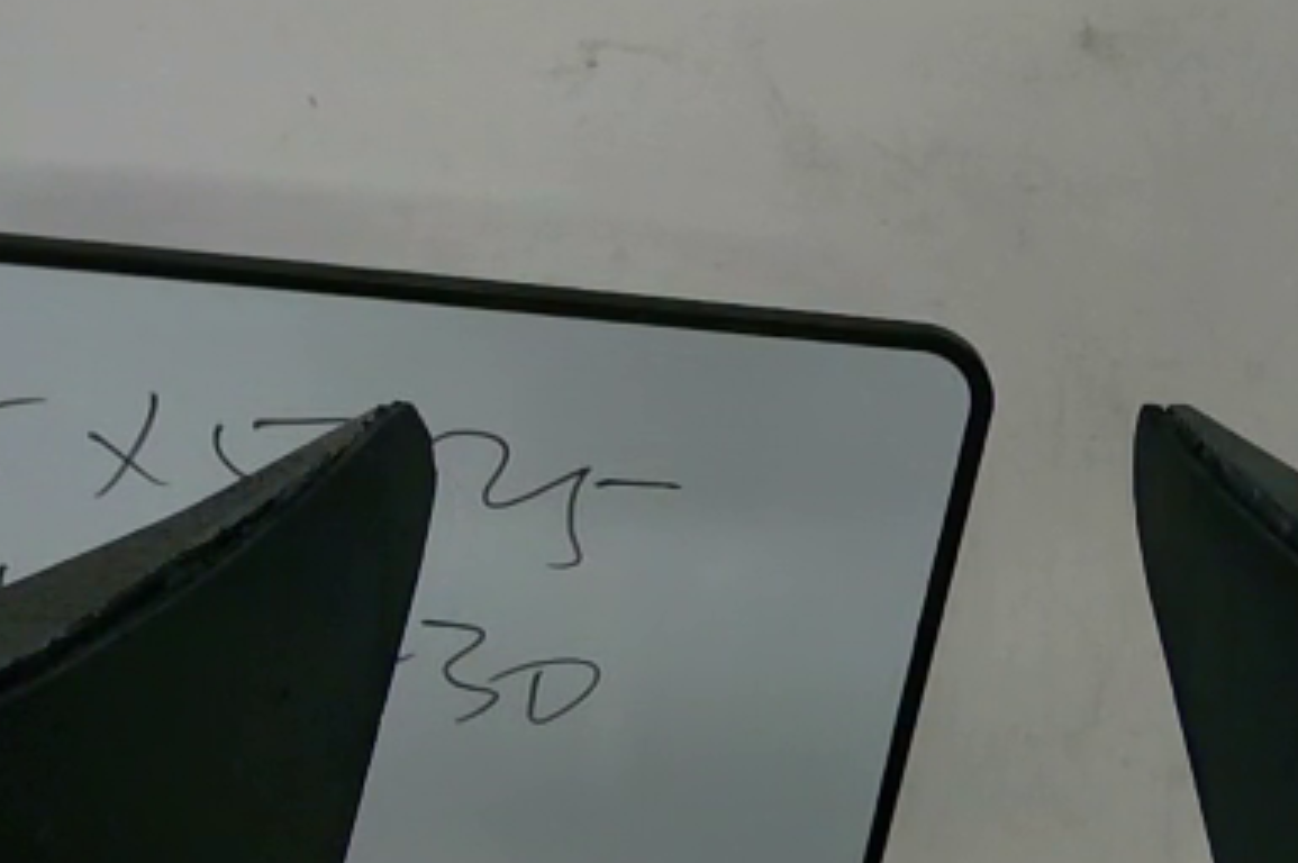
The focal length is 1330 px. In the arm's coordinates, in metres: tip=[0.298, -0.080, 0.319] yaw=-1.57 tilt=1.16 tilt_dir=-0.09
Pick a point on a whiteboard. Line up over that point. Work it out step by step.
Whiteboard: at (696, 520)
Going straight down, the gripper lands at: (656, 549)
Gap right in the image ≈ 0.010 m
Gap up in the image ≈ 0.007 m
Image right, in the arm's axes = (cos(yaw), sin(yaw)) = (cos(-1.57), sin(-1.57)) = (0.001, -1.000)
Image up, in the arm's axes = (-sin(yaw), cos(yaw)) = (1.000, 0.001)
Move = gap right * image right + gap up * image up = 0.010 * (0.001, -1.000) + 0.007 * (1.000, 0.001) = (0.007, -0.010) m
Target = tip + move = (0.298, -0.080) + (0.007, -0.010) = (0.305, -0.090) m
Distance to move = sqrt(0.007^2 + (-0.010)^2) = 0.012 m
Already lined up (within 0.02 m)? 0.012 < 0.02, so yes
